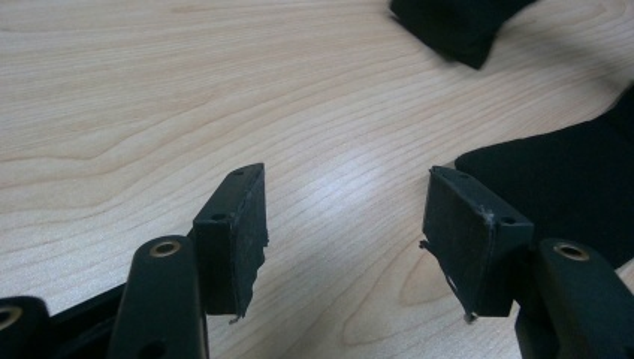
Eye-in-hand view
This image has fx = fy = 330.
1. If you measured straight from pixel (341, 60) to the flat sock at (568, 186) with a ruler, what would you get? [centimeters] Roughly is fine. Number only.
15
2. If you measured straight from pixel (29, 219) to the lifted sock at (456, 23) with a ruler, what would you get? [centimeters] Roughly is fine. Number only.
26
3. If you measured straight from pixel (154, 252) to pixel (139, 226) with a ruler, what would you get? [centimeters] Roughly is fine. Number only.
7
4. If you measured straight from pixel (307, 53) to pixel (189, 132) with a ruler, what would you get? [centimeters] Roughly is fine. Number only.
10
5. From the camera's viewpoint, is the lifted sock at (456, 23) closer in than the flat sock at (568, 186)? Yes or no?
No.
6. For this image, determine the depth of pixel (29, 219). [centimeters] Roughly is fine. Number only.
12
